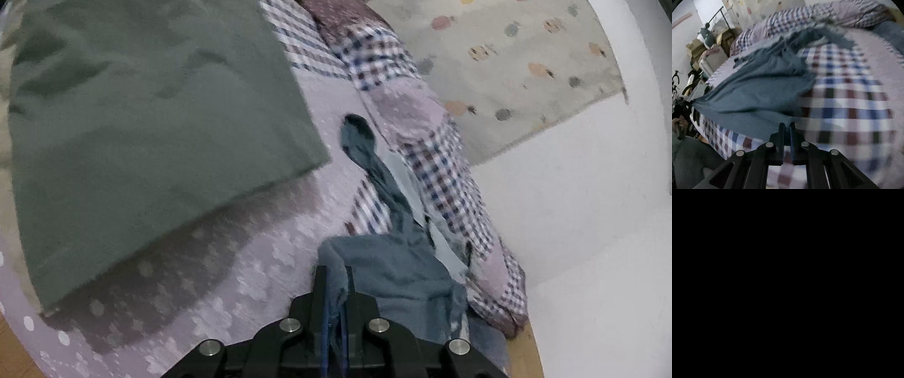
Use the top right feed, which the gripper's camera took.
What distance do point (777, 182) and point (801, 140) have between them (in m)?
0.109

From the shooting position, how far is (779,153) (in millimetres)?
66

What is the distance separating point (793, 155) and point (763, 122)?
0.358 feet

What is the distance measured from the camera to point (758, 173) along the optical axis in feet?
0.135

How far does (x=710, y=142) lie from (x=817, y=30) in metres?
0.700

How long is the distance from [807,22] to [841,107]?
31.67 inches

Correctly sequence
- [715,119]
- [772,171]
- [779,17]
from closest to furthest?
[772,171], [715,119], [779,17]

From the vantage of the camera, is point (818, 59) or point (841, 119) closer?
point (841, 119)

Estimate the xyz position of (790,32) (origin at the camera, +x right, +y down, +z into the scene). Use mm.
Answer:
(19, -446, 593)

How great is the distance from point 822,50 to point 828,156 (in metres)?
0.367

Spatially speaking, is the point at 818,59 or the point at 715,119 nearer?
the point at 715,119

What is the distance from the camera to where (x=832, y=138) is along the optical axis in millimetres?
128

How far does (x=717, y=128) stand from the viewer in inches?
9.83

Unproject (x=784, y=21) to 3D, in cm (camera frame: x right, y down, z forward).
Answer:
(-3.0, -65.9, 69.0)

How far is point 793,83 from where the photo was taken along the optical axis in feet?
0.725

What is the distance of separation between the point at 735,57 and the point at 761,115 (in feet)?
3.020

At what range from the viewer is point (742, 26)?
3.998ft

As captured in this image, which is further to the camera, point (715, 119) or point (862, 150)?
point (715, 119)

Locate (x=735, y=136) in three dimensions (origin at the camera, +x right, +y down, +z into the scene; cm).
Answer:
(-12.6, 9.9, 19.0)

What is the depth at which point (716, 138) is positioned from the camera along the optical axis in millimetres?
239

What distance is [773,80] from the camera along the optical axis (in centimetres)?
24.1

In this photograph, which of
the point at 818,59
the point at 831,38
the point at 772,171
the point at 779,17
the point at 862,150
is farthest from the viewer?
the point at 779,17

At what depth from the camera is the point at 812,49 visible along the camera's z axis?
1.200 ft
